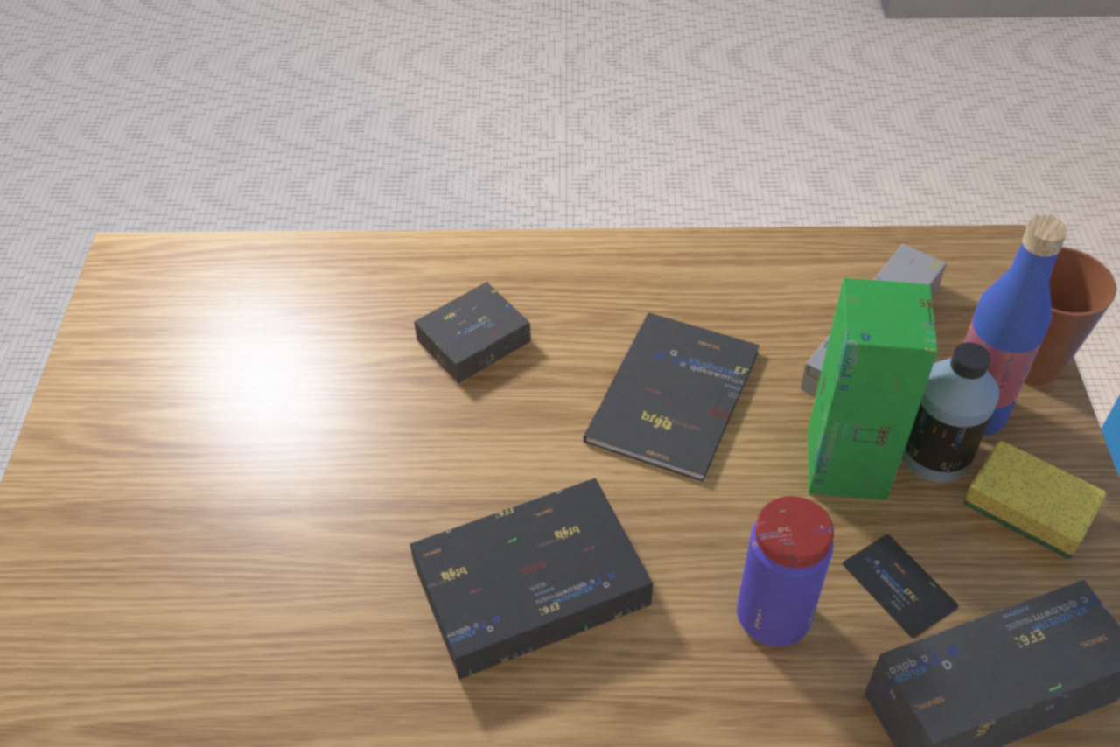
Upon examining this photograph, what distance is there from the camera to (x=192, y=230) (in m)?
2.534

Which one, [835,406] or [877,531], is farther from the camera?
[877,531]

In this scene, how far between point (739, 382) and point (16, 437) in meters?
1.573

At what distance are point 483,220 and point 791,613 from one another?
68.54 inches

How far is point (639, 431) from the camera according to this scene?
109.2 cm

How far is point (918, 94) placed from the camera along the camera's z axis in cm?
281.0

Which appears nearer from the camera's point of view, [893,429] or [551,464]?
[893,429]

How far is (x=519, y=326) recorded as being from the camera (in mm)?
1155

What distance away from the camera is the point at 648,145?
106.24 inches

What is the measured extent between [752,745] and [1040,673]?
218 mm

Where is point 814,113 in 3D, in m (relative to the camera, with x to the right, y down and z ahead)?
(0.595, -0.609, 2.767)

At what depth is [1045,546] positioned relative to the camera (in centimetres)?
101.4

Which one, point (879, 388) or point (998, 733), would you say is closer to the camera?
point (998, 733)

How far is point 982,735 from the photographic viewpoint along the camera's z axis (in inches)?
33.87

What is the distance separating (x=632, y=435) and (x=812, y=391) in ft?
0.597

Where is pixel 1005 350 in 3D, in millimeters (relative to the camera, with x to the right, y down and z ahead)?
(380, -20, 1008)

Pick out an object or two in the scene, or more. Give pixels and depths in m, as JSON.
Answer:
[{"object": "bottle", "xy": [952, 415], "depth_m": 0.994}]

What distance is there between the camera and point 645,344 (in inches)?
45.76
